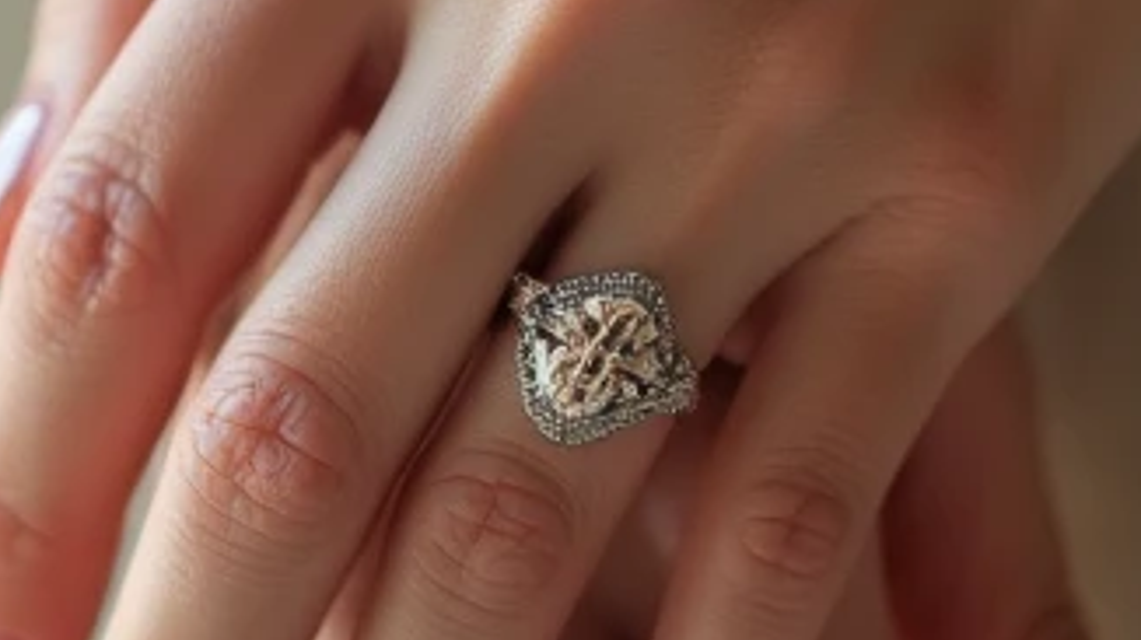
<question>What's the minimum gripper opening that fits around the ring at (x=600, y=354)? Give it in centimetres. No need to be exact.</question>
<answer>2 centimetres</answer>
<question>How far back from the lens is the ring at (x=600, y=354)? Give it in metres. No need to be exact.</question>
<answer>0.30 metres</answer>
